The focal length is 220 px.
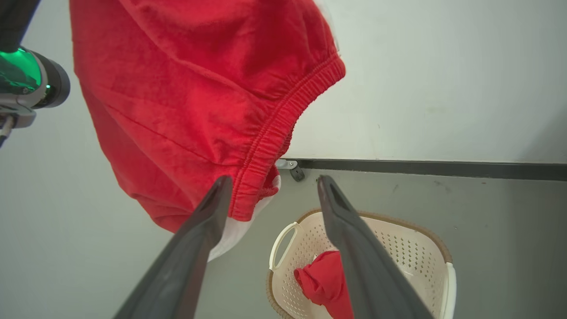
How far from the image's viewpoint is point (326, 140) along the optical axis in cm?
71.3

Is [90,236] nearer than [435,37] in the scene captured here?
No

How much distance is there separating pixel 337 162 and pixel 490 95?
42.9cm

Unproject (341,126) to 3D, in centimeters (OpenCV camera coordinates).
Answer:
(16.9, -14.4, 64.4)

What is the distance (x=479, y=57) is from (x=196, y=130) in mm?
502

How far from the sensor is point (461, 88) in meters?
0.423

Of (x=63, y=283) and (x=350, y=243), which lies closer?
(x=350, y=243)

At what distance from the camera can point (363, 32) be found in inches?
17.20

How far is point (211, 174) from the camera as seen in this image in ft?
0.464

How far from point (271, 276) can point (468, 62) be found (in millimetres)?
554

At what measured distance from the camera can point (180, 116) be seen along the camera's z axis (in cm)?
13.9

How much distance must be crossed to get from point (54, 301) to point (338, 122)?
2.951ft

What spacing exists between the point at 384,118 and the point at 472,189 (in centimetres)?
27.7

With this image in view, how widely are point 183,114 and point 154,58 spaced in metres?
0.038

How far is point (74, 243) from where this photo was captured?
54.0 centimetres

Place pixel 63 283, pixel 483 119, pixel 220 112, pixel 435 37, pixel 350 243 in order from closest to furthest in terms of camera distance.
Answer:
pixel 350 243, pixel 220 112, pixel 435 37, pixel 483 119, pixel 63 283

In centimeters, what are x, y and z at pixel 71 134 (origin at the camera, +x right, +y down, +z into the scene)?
(-51.4, -9.8, 50.4)

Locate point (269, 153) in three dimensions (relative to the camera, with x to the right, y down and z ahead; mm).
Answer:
(-9, -14, 140)

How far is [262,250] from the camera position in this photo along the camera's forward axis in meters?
0.688

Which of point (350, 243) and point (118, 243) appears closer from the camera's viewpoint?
point (350, 243)

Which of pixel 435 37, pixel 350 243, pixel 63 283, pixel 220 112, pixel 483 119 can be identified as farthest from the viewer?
pixel 63 283

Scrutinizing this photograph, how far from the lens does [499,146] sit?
0.465 metres

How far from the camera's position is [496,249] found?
0.419m
